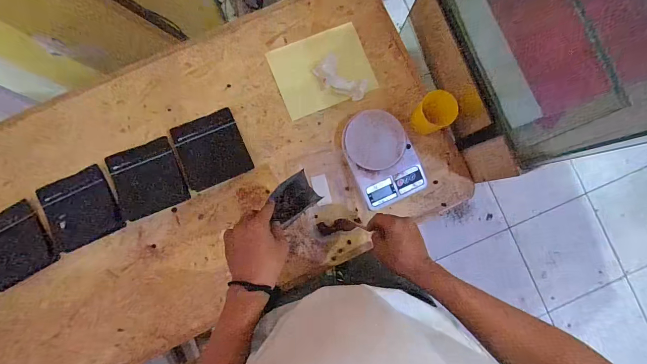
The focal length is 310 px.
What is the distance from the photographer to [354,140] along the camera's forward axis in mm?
646

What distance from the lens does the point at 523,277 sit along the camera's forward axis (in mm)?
1379

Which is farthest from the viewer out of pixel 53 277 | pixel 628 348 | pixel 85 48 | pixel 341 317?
pixel 628 348

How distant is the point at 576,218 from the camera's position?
1515 mm

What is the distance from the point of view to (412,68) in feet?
2.334

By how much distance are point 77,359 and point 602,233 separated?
6.465 feet

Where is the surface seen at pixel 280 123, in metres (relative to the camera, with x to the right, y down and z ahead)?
(-0.094, -0.128, 0.684)

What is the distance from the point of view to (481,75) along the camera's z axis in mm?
562

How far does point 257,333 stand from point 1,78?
1.342 m

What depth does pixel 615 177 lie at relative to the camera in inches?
60.62

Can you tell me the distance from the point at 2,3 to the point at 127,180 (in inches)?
31.06

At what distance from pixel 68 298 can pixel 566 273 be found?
1.977 meters

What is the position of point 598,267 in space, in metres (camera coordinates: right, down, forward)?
(1.303, 0.402, 1.473)

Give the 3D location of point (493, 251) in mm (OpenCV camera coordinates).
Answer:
(775, 317, 1416)

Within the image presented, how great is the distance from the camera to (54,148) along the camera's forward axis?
66.7 cm

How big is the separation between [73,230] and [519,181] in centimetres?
183.8

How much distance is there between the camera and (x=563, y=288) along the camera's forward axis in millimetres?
1537

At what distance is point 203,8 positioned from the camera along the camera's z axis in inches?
42.14

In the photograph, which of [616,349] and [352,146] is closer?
[352,146]

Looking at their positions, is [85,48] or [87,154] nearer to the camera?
[87,154]

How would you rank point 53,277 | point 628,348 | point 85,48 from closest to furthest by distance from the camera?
1. point 53,277
2. point 85,48
3. point 628,348

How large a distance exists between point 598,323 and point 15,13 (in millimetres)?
2620

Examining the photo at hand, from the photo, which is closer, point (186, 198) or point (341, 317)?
point (341, 317)
